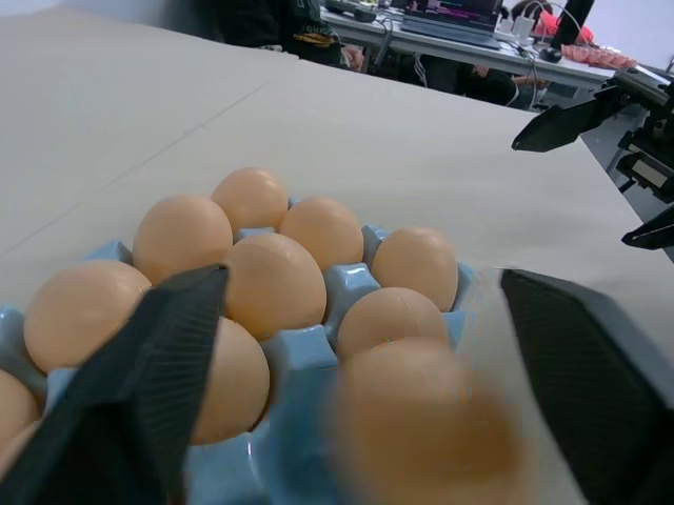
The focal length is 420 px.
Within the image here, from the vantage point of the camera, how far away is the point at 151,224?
188 mm

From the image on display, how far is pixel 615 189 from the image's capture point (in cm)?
42.7

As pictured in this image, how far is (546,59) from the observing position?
120.1cm

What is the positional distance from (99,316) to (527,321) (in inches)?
5.30

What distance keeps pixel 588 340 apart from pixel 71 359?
150 millimetres

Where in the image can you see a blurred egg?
(427, 420)

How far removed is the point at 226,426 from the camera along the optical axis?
12.3 cm

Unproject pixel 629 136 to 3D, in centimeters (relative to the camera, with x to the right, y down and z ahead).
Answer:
(17.9, -7.2, 25.1)

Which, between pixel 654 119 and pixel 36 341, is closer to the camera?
pixel 36 341

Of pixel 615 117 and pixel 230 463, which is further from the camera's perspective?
pixel 615 117

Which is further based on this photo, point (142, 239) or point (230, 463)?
point (142, 239)

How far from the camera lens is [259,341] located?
0.16 m

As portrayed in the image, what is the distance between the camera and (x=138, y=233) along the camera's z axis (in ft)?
0.63

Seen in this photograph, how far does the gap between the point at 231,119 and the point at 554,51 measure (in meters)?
1.24

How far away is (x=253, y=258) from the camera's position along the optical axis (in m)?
0.17

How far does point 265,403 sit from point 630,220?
376 mm

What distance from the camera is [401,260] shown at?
0.665 ft

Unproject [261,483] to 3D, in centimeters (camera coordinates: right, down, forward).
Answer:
(-2.0, 6.2, 11.2)
